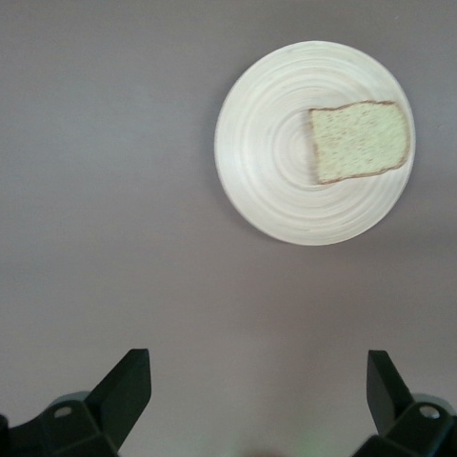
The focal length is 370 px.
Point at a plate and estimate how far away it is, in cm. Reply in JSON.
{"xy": [265, 156], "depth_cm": 58.4}
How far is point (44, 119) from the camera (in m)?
0.570
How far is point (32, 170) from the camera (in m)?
0.584
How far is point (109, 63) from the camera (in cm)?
55.7
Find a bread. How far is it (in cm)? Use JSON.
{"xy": [362, 137], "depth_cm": 55.6}
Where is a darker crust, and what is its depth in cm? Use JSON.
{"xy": [367, 102], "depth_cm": 54.7}
